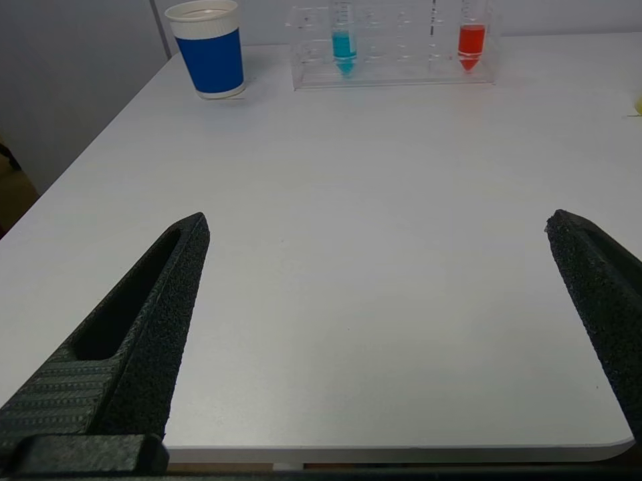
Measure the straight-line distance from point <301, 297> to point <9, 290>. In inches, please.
7.9 inches
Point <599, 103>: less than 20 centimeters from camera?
No
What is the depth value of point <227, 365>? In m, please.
0.242 meters
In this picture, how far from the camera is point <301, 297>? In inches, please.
10.7 inches
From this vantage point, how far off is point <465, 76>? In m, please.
0.488 meters
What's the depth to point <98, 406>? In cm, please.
6.8 centimeters
